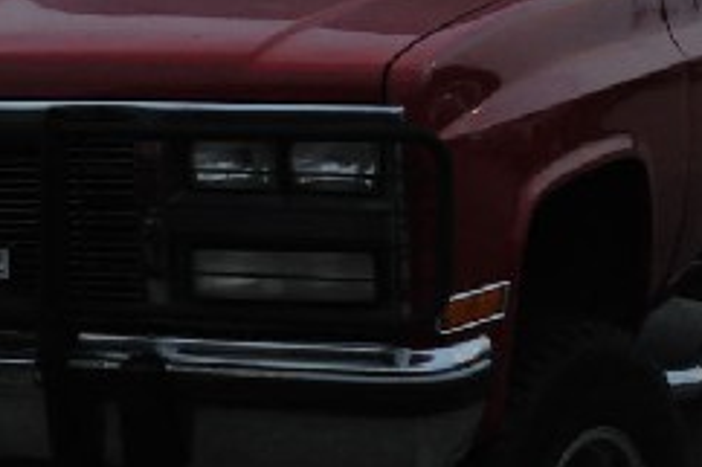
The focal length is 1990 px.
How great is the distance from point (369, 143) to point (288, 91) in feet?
0.51

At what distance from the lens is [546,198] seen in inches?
144

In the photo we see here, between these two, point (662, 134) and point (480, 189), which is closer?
point (480, 189)

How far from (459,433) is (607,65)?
1.01 m

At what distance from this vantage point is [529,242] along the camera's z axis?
3836 millimetres

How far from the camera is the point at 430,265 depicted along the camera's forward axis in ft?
10.3

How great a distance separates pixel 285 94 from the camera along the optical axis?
313 cm

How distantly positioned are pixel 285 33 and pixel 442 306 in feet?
1.72

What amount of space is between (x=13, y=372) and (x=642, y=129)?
148cm

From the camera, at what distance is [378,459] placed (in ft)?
10.3

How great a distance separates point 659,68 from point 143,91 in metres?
1.39

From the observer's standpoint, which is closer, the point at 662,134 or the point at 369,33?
the point at 369,33

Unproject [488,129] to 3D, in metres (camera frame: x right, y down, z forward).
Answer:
(0.23, -0.17, 3.33)

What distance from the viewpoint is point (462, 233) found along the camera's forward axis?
3.24m

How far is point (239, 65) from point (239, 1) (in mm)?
438

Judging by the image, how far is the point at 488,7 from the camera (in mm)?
3596

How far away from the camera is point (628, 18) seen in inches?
163

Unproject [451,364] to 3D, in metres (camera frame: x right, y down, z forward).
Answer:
(0.16, 0.21, 3.16)

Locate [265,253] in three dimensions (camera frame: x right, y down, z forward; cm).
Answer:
(-14, 3, 315)

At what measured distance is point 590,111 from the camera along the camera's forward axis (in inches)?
148
